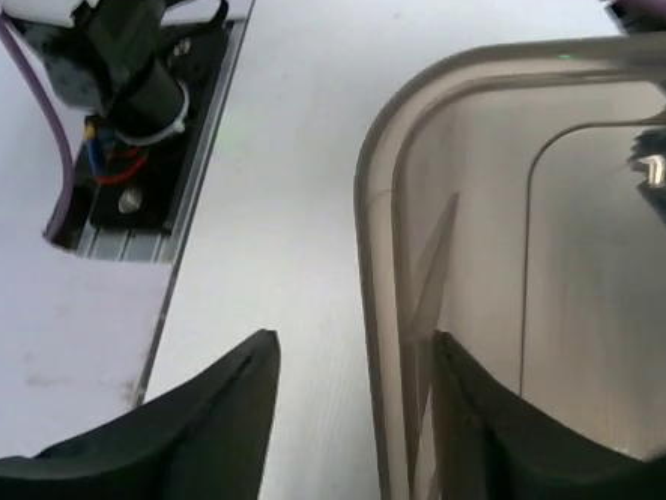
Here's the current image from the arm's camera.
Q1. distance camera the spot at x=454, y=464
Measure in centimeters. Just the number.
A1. 10.5

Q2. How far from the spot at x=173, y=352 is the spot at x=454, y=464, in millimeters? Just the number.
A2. 333

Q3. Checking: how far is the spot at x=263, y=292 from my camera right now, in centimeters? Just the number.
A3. 41.0

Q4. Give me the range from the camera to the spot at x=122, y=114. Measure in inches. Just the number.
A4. 17.7

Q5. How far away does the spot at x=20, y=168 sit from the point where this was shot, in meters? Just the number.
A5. 0.527

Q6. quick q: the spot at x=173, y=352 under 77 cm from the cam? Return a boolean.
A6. true

